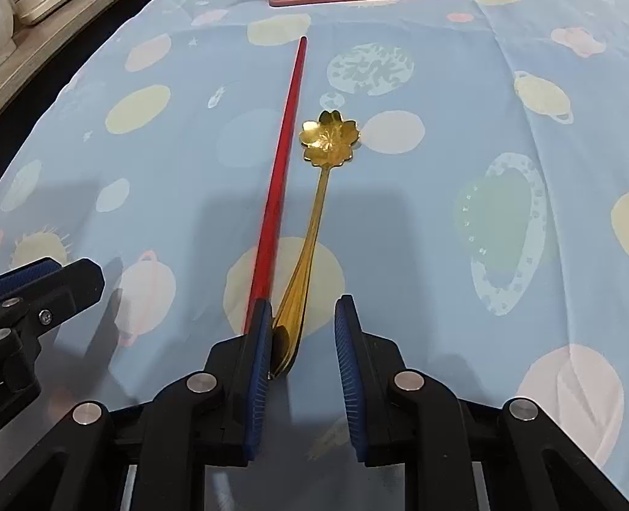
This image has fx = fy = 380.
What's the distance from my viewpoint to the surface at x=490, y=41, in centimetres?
19.1 centimetres.

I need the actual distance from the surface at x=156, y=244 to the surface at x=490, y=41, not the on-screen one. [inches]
8.9 inches.

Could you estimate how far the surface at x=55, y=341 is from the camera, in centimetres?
14.8 centimetres.

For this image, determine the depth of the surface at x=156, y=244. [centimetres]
16.4 centimetres.

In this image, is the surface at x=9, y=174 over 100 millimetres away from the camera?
Yes.

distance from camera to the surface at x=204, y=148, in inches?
7.5 inches.

